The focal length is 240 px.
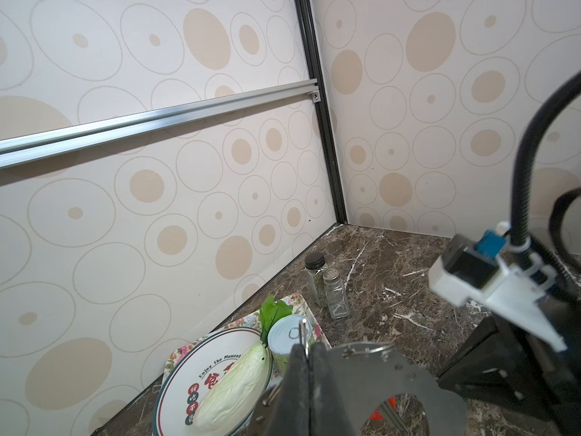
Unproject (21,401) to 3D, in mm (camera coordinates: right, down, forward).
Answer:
(-406, 259, 396)

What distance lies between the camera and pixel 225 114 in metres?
0.579

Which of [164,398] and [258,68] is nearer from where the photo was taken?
[164,398]

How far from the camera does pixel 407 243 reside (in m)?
0.635

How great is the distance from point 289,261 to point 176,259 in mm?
328

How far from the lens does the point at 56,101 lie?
392 mm

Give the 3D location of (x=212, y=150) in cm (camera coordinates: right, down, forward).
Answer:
(-17.5, -14.2, 56.8)

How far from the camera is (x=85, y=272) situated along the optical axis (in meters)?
0.437

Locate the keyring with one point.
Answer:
(378, 415)

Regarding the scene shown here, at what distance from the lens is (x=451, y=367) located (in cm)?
22.6

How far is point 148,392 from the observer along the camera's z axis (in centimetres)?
46.6

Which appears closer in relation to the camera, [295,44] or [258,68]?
[258,68]

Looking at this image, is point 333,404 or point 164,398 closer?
point 333,404

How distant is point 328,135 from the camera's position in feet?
2.625

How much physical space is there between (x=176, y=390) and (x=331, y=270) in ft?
1.094

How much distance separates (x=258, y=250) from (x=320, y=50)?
58.1cm

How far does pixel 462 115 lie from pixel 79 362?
2.932 ft

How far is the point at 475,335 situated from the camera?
21.8cm
